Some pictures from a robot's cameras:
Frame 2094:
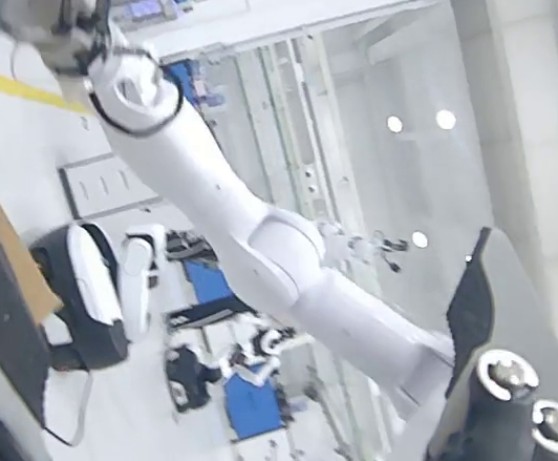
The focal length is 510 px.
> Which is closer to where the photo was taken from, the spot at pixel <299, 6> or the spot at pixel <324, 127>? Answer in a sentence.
The spot at pixel <299, 6> and the spot at pixel <324, 127> differ in depth, and the closer of them is the spot at pixel <299, 6>.
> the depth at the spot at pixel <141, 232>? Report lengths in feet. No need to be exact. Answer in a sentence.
The estimated depth of the spot at pixel <141, 232> from the camera is 8 ft.
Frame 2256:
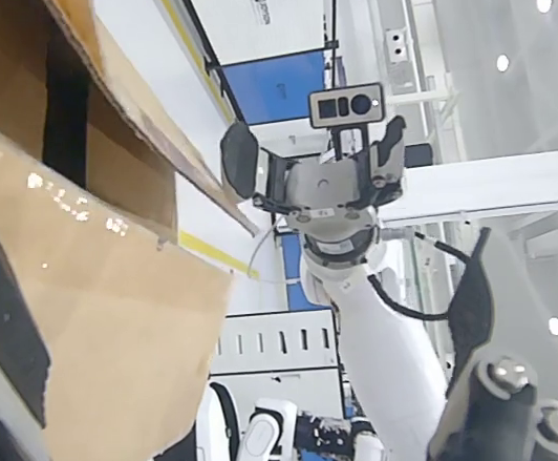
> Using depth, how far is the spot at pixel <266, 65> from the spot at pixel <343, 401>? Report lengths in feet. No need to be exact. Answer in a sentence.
The spot at pixel <266, 65> and the spot at pixel <343, 401> sit about 9 ft from each other.
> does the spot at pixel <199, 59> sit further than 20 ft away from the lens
no
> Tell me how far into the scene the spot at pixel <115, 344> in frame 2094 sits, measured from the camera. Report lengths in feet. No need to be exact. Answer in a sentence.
In camera coordinates, the spot at pixel <115, 344> in frame 2094 has a depth of 7 ft.
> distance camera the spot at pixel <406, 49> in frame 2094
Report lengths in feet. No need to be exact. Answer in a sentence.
The camera is separated from the spot at pixel <406, 49> in frame 2094 by 20 ft.
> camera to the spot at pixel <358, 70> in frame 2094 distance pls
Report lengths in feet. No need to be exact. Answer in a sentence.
The distance between the lens and the spot at pixel <358, 70> in frame 2094 is 21 ft.
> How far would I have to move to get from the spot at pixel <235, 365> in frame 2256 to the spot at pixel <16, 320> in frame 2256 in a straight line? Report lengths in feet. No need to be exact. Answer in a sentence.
The distance separating the spot at pixel <235, 365> in frame 2256 and the spot at pixel <16, 320> in frame 2256 is roughly 11 ft.
